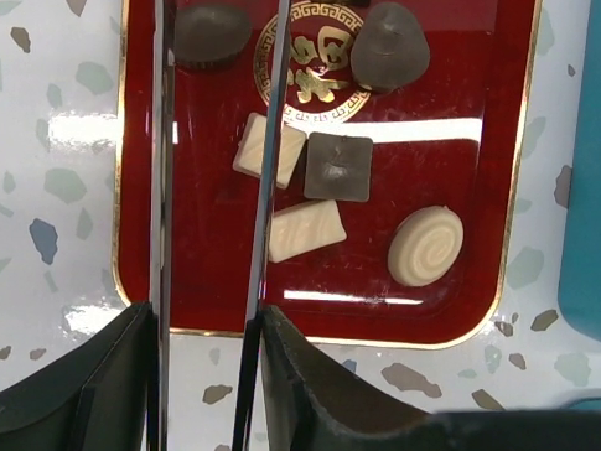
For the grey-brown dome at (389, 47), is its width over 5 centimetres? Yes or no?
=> no
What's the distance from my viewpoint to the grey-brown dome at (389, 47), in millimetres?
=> Close to 193 millimetres.
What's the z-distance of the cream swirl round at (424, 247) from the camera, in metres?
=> About 0.208 metres.
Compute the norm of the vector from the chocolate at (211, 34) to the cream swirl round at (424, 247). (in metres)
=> Estimated: 0.126 metres.
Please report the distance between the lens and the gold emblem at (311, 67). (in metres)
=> Roughly 0.213 metres.
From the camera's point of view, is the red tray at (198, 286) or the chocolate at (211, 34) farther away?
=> The more distant is the red tray.
